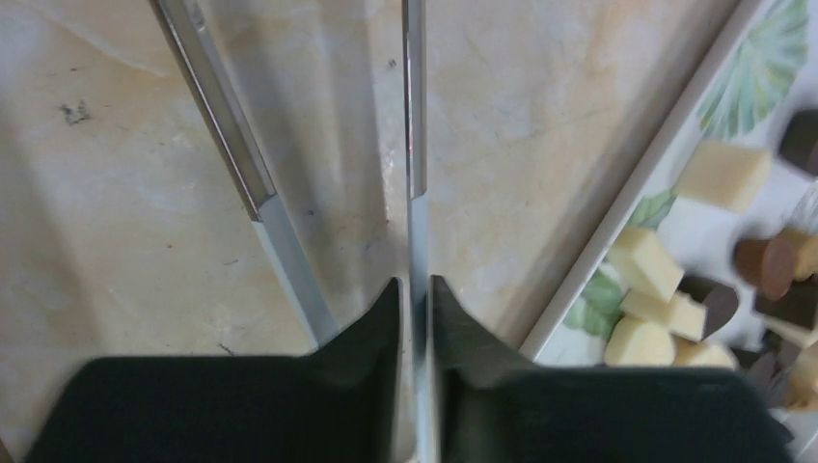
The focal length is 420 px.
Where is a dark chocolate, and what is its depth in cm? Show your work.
Pixel: (799, 142)
Edges: (798, 112), (798, 168)
Size in the image = 168 - 112 = 56 px
Physical size ≈ 2.6 cm
Depth = focal length * physical size / size in the image = 420 * 2.6 / 56 = 19.5 cm
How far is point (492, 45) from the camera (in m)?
0.14
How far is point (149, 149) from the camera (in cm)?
11.7
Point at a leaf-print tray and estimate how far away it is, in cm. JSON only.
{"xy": [753, 84], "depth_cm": 18.4}
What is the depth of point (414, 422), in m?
0.19
